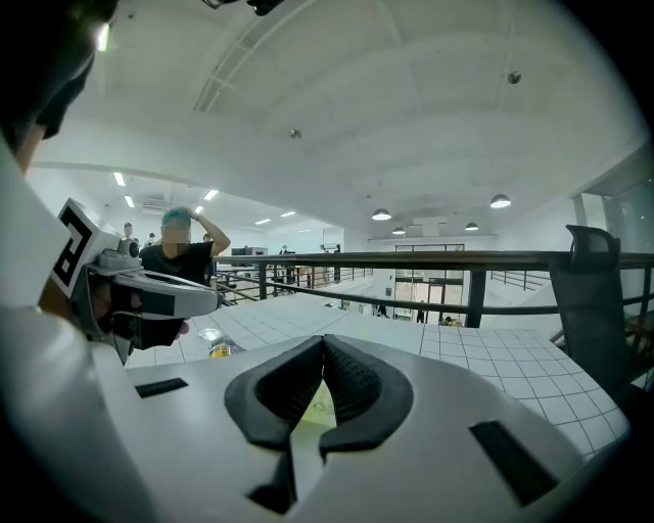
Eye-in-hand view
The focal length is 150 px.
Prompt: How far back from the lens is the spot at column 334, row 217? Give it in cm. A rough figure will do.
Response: 483

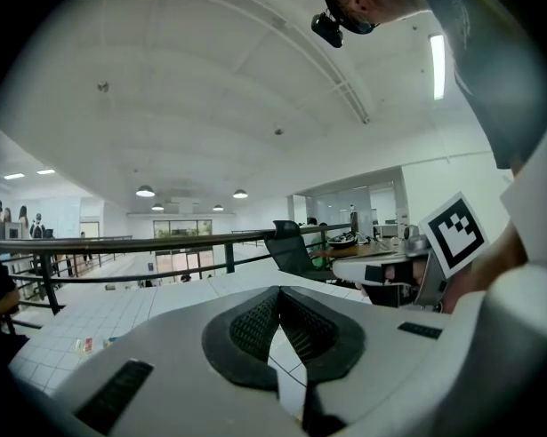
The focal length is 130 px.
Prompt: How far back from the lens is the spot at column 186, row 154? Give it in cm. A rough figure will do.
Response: 366

